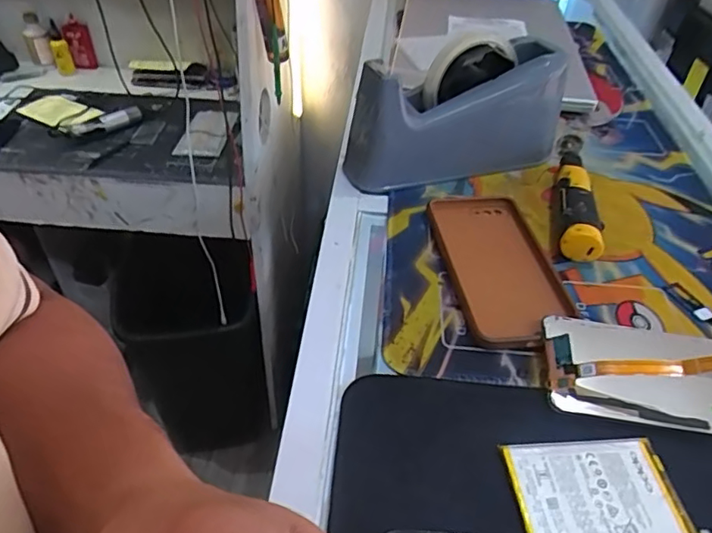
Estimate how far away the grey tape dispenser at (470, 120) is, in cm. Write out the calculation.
Edge pixels: (350, 130), (561, 102)
Actual span parallel to the image plane ≈ 19.0 cm
Span in pixels = sqrt((561 - 350)^2 + (130 - 102)^2) = 213 px
Focal length ≈ 560 px
Depth = focal length * actual span / span in pixels = 560 * 19.0 / 213 = 50.0 cm
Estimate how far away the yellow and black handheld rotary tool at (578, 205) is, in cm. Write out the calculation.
Edge pixels: (568, 135), (583, 261)
Actual span parallel to the image plane ≈ 11.2 cm
Span in pixels = sqrt((583 - 568)^2 + (261 - 135)^2) = 127 px
Depth = focal length * actual span / span in pixels = 560 * 11.2 / 127 = 49.4 cm
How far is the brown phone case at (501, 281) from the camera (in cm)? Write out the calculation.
Edge pixels: (457, 198), (538, 348)
Actual span parallel to the image plane ≈ 12.9 cm
Span in pixels = sqrt((538 - 457)^2 + (348 - 198)^2) = 170 px
Depth = focal length * actual span / span in pixels = 560 * 12.9 / 170 = 42.5 cm
